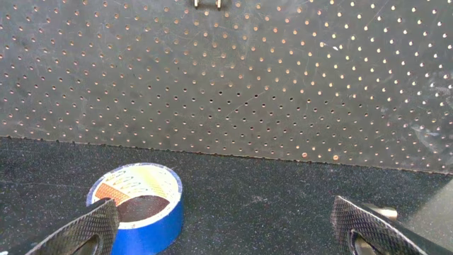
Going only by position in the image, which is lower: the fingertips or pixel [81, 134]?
The fingertips are lower in the image.
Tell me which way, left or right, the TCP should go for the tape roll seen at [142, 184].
Should be left.
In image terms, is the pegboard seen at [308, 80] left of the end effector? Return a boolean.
false
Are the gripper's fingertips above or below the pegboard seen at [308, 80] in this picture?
The gripper's fingertips appear below the pegboard seen at [308, 80] in the picture.
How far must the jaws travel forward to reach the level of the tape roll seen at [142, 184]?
0.127 m or so.
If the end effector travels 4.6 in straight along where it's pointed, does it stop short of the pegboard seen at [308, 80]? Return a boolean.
true
